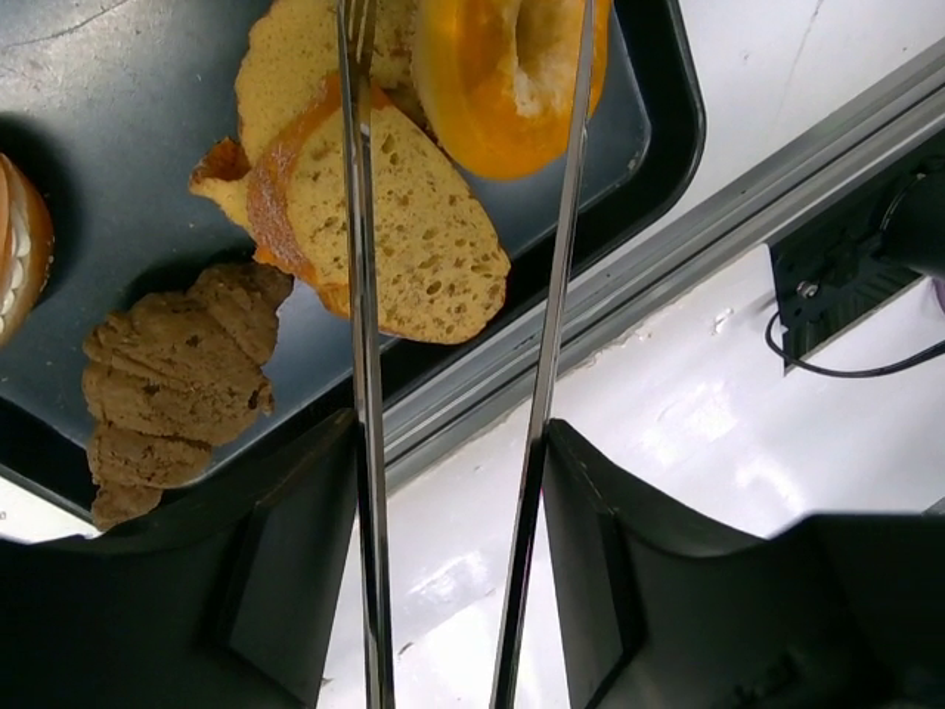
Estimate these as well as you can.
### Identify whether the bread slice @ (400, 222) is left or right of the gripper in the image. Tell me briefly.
Left, I think.

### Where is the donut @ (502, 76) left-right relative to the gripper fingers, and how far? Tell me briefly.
Approximately 0.015 m right.

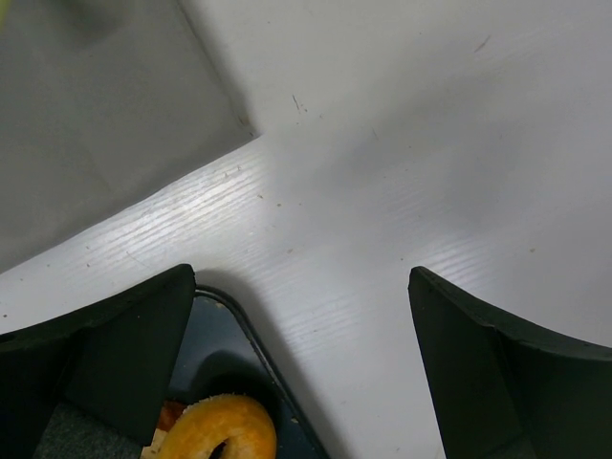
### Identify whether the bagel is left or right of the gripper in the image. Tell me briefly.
Left, I think.

